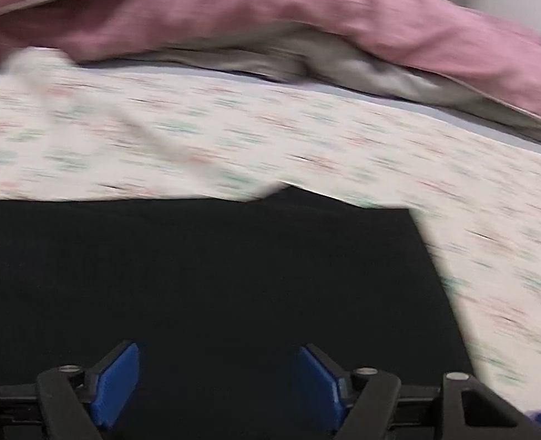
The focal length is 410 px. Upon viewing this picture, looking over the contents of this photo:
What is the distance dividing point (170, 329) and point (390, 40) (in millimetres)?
598

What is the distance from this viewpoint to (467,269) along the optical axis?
0.349 m

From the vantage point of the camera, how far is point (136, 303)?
9.05 inches

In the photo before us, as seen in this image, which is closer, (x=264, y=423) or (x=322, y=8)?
(x=264, y=423)

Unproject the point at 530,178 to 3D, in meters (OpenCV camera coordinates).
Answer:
(0.431, -0.075, 0.580)

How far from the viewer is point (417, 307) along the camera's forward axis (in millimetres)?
281

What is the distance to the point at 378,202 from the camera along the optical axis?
395 mm

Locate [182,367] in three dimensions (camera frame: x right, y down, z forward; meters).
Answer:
(-0.046, 0.078, 0.205)

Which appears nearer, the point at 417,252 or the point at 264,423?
the point at 264,423

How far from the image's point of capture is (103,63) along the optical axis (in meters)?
0.571

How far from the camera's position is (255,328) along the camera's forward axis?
9.31 inches

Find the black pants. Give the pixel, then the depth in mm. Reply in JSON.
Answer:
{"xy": [143, 287], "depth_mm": 240}

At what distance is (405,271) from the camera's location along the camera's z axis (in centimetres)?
30.5

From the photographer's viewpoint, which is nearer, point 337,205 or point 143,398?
point 143,398

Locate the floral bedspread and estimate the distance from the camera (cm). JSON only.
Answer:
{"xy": [537, 232], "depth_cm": 44.5}

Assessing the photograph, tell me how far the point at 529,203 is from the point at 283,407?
0.492 m

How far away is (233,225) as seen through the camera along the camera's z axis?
0.958 feet

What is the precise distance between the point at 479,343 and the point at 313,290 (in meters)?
0.146

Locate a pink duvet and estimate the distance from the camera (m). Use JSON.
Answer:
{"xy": [426, 43], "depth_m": 0.643}

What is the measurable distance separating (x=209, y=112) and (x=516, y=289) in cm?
38.4
